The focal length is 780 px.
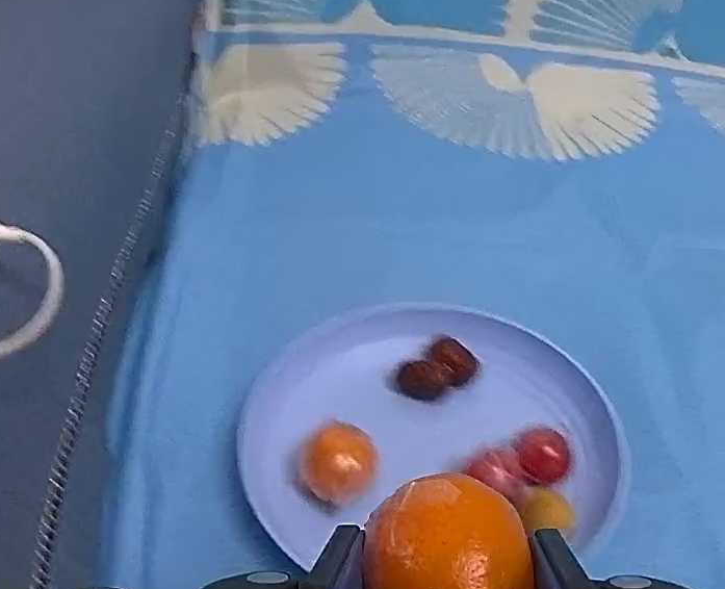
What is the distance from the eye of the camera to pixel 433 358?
451 millimetres

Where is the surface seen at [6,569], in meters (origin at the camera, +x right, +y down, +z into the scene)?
(-0.149, 0.108, 0.279)

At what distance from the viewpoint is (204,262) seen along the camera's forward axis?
0.524 metres

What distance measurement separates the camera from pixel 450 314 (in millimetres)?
466

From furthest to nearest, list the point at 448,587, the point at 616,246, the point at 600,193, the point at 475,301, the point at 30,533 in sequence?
1. the point at 600,193
2. the point at 616,246
3. the point at 475,301
4. the point at 30,533
5. the point at 448,587

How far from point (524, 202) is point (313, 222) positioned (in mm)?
165

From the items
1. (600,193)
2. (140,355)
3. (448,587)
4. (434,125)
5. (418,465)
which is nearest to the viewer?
(448,587)

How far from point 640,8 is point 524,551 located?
70.2 centimetres

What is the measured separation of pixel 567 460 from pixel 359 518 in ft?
0.371

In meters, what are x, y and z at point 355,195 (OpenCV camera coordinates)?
(-0.006, -0.077, 0.601)

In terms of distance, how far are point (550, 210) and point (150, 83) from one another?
32.1 cm

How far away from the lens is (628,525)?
378mm

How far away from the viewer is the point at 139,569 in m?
0.346

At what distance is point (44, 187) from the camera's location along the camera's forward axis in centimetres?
38.7

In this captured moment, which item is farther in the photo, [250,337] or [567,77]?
[567,77]

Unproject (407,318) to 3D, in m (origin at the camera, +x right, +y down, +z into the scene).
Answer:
(0.027, 0.015, 0.466)

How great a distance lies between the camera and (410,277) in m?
0.531

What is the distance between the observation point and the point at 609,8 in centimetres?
70.5

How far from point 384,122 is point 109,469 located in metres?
0.406

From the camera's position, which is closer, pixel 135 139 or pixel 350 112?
pixel 135 139

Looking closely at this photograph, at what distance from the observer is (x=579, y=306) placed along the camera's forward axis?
1.670 feet

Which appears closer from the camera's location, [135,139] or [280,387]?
[280,387]

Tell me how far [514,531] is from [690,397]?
0.352 m
